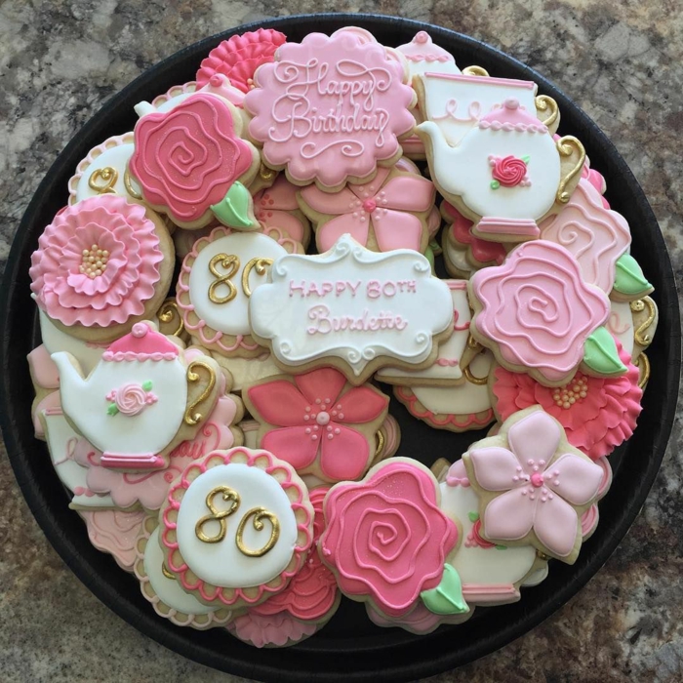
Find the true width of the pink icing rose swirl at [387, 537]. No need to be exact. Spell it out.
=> Seventy-two millimetres.
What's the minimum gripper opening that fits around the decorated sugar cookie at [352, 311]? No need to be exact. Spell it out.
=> One hundred twelve millimetres.
